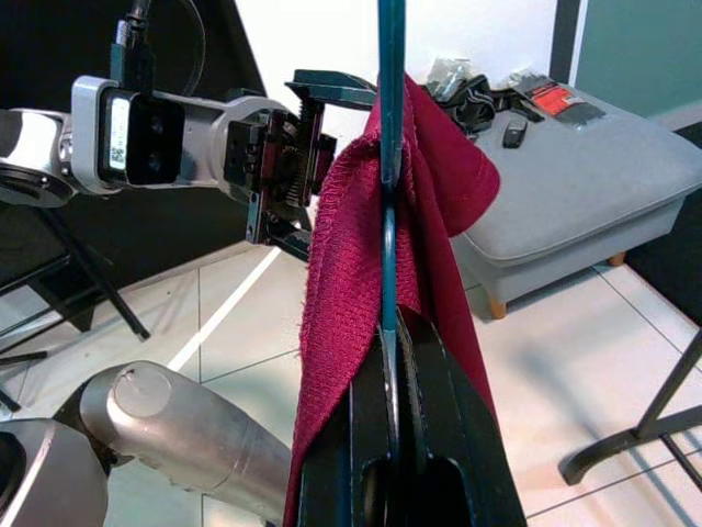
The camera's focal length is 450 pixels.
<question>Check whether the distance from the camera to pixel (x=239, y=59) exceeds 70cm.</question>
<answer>Yes</answer>
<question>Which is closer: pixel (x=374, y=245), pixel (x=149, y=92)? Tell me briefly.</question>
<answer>pixel (x=374, y=245)</answer>
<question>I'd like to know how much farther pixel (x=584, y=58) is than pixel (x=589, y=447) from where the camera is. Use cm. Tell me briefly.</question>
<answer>40.1cm.</answer>
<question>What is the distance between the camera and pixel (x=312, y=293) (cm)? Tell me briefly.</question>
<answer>Estimated at 10.1cm.</answer>
